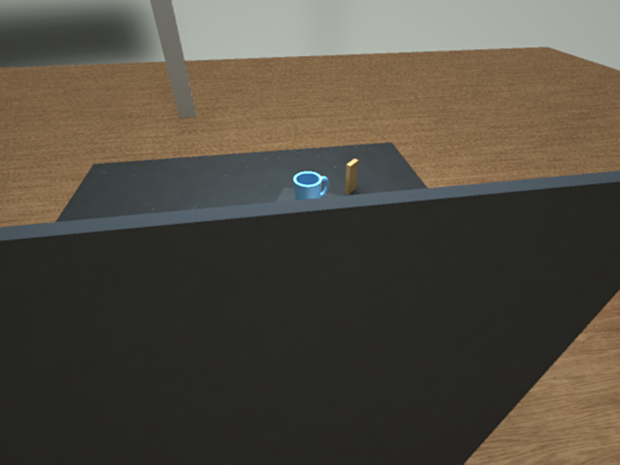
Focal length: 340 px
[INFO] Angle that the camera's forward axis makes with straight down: 50 deg
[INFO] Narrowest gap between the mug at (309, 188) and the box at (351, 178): 0.058 m
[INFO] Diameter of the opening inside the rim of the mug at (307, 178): 0.065 m
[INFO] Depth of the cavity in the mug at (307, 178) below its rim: 0.087 m
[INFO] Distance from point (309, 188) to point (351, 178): 0.163 m
